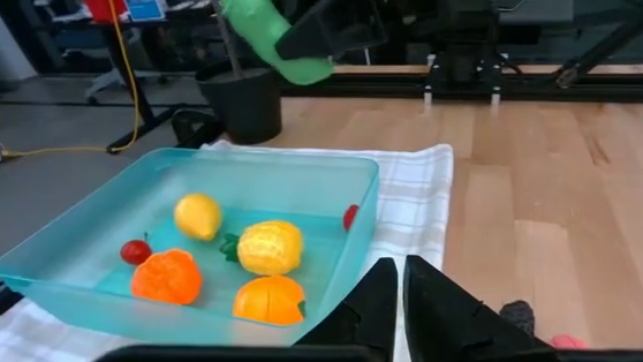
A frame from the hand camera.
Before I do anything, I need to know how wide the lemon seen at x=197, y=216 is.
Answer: Looks like 4.3 centimetres.
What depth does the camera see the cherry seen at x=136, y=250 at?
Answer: The depth is 34.1 centimetres.
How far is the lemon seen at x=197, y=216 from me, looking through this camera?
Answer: 35.2 centimetres.
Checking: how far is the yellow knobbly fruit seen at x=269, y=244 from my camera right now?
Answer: Maybe 29.4 centimetres.
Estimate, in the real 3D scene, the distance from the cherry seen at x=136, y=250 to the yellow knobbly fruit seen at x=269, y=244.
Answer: They're about 14.3 centimetres apart.
